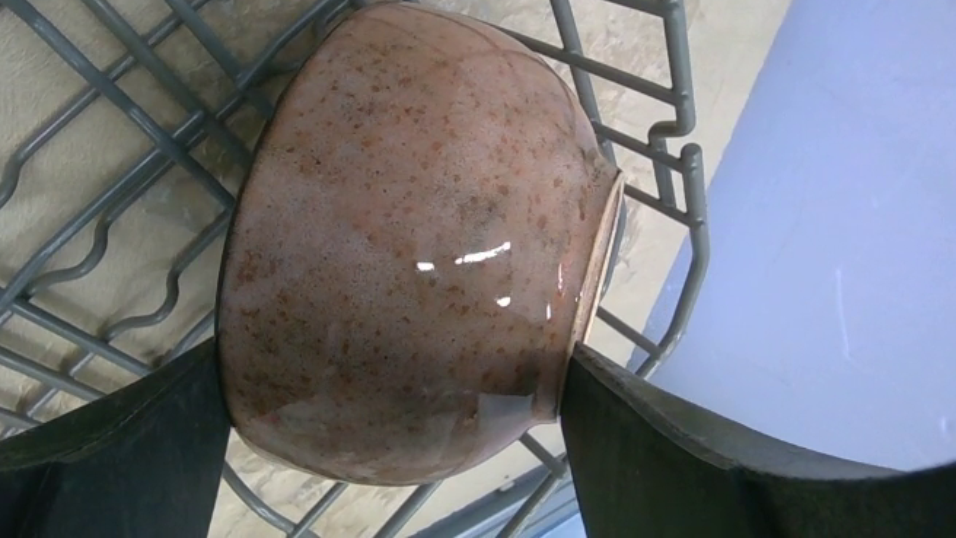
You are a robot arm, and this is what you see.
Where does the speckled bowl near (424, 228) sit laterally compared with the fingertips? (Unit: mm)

Looks like 5 mm right.

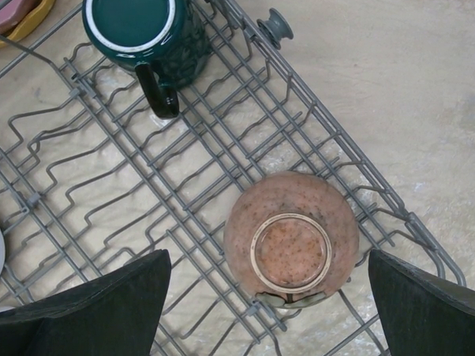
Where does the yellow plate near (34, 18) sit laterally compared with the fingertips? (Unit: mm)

Looks like 235 mm left.

